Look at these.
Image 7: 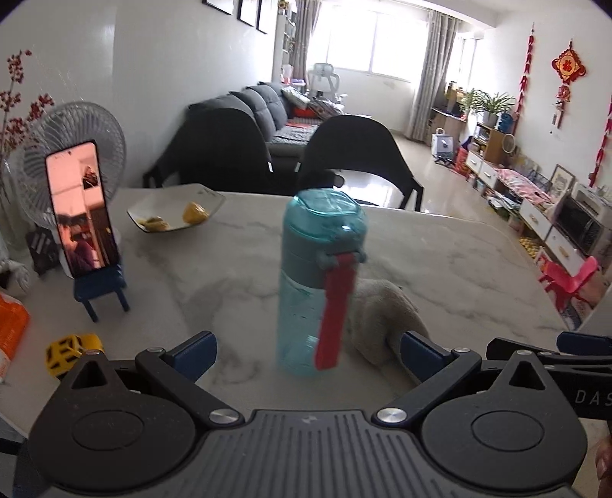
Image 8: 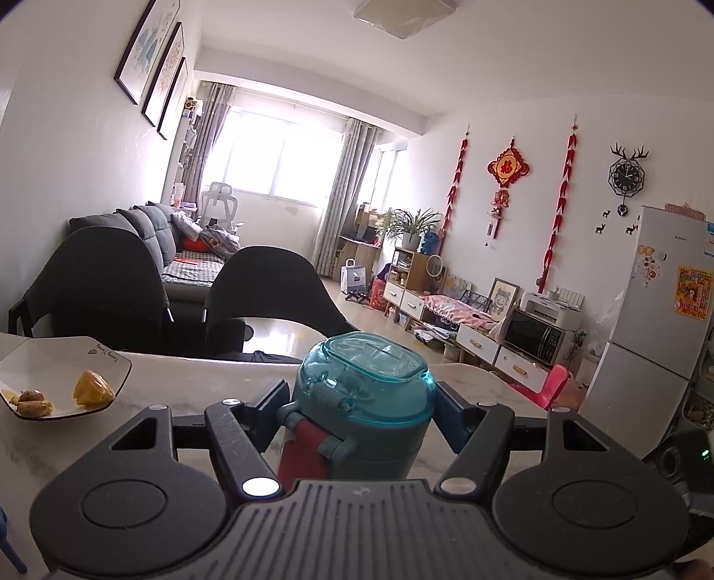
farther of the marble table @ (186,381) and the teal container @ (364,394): marble table
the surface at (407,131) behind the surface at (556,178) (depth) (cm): 163.2
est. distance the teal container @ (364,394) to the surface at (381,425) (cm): 1.2
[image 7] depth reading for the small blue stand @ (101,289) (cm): 26.9
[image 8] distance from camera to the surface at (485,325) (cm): 249.3
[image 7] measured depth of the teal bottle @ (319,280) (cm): 20.0
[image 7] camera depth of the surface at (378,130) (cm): 111.3
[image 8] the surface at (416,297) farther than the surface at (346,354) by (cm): 303.9
